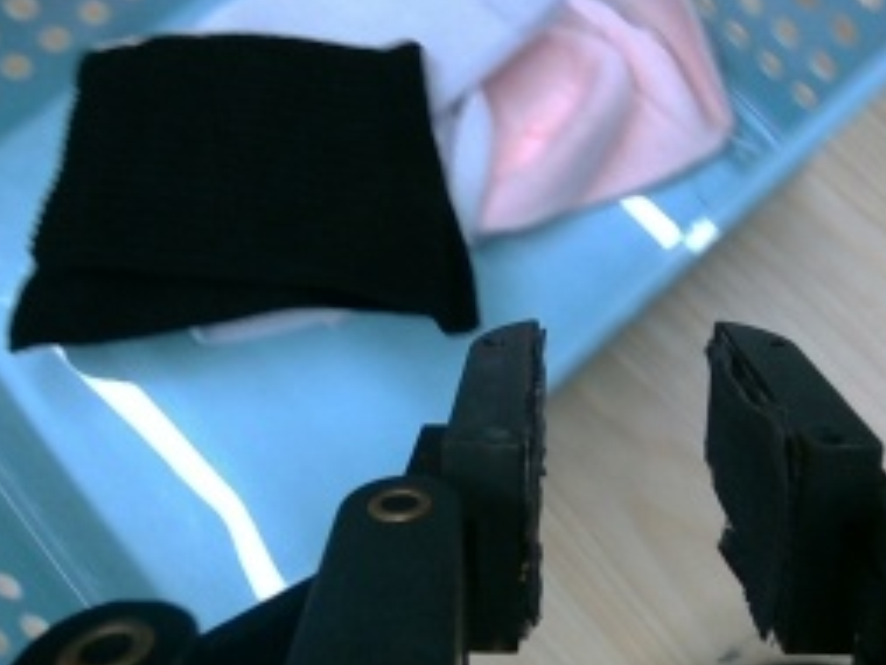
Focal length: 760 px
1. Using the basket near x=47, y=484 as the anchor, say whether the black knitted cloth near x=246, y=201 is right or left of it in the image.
right
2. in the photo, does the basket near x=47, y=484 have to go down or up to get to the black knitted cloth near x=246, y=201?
up
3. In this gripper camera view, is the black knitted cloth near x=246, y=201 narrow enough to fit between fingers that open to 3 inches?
no
